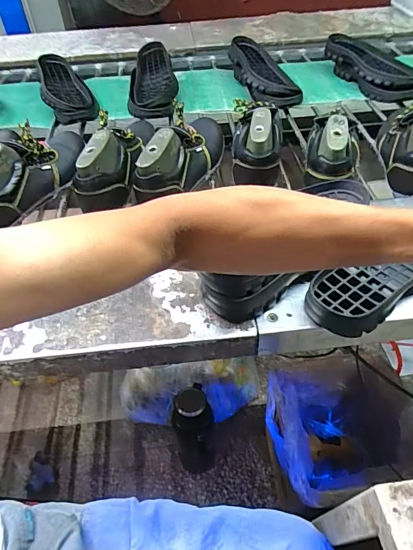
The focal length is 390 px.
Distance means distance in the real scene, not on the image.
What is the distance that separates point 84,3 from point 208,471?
72.35 inches

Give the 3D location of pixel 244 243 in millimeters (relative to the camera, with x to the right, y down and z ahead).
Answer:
(33, -27, 336)

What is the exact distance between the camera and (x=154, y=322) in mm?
490

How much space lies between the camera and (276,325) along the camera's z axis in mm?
484

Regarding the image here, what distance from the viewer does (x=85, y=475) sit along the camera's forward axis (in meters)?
1.031

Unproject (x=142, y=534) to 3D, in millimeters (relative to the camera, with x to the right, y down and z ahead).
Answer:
(-76, 307, 466)

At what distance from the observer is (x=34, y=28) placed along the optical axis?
139.6cm

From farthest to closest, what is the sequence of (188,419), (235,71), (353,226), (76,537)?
(235,71)
(188,419)
(76,537)
(353,226)

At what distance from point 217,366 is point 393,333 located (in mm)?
579

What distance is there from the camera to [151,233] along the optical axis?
314mm

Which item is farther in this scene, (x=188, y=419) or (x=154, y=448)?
(x=154, y=448)

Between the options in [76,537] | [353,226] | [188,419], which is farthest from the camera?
[188,419]

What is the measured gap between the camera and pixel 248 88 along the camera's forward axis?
989 mm

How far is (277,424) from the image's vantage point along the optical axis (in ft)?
2.694

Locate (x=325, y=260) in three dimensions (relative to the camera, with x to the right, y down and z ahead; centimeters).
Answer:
(10.4, -1.2, 34.3)

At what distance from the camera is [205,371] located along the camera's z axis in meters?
1.010

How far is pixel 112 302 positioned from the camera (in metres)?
0.509

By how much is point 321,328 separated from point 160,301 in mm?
203

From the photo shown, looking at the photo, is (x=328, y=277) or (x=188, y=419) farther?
(x=188, y=419)

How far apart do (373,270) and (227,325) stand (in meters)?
0.202

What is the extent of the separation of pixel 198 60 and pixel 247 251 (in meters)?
1.072

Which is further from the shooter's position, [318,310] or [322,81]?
[322,81]

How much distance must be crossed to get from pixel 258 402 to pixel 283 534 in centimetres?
64.2
